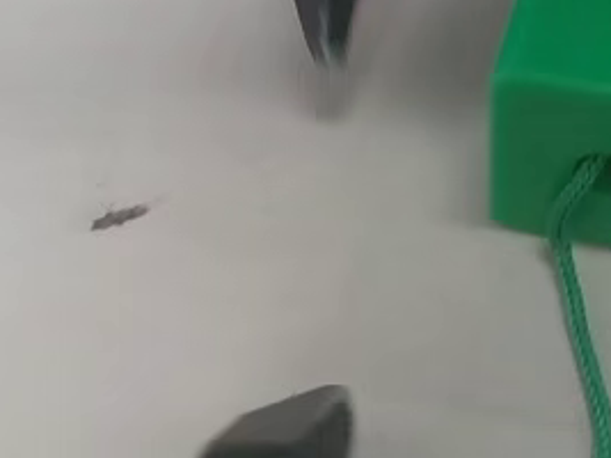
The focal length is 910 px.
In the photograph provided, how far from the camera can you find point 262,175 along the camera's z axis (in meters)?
0.14

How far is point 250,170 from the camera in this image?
0.458ft

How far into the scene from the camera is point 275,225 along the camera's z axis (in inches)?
5.24

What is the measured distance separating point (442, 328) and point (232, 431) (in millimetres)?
48

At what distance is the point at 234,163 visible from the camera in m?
0.14

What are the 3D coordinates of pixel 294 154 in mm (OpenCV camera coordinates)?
(-1, -11, 140)

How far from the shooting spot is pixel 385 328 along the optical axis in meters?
0.12

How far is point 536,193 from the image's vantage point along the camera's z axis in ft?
0.38

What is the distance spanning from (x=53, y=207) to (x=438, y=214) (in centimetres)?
5.6

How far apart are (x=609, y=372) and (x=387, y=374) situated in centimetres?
2.9

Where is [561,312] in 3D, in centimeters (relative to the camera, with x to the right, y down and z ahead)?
(3.4, 1.1, 11.7)

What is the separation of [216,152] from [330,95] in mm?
20

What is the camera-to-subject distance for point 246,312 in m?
0.12

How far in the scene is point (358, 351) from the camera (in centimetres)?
11.9

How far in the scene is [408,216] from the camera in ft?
0.43

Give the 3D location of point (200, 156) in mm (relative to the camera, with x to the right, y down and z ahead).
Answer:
(-15, -11, 142)

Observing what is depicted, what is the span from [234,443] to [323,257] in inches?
2.22
